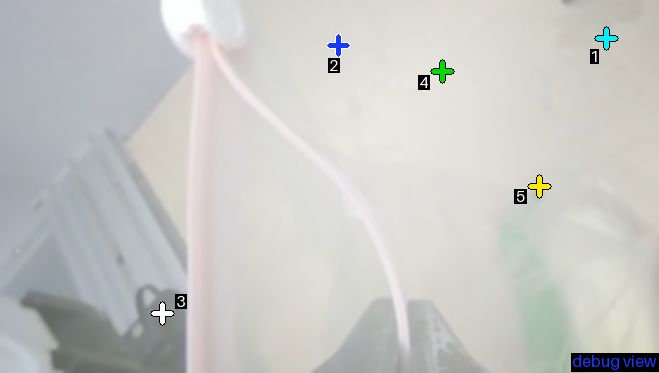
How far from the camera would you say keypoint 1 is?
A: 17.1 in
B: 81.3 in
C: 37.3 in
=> A
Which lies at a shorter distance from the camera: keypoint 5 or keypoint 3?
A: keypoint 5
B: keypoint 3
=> A
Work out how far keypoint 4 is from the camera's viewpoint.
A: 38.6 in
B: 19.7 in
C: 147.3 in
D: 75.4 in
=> B
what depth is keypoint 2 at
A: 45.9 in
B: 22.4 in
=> B
